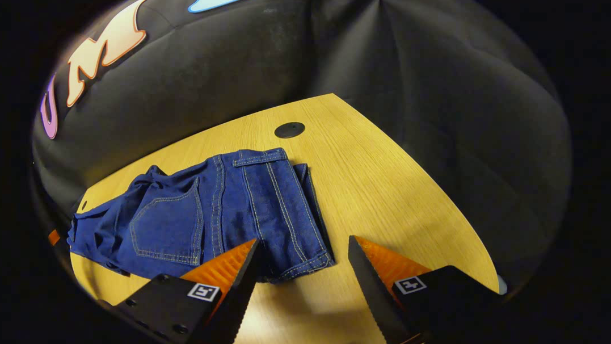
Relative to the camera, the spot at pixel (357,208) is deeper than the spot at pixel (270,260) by 42 millimetres.
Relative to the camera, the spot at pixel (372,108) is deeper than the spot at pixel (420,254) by 391 millimetres.
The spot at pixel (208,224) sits 169 millimetres from the camera.
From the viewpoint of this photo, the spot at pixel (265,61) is 337 millimetres away.
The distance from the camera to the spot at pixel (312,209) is 185 millimetres.
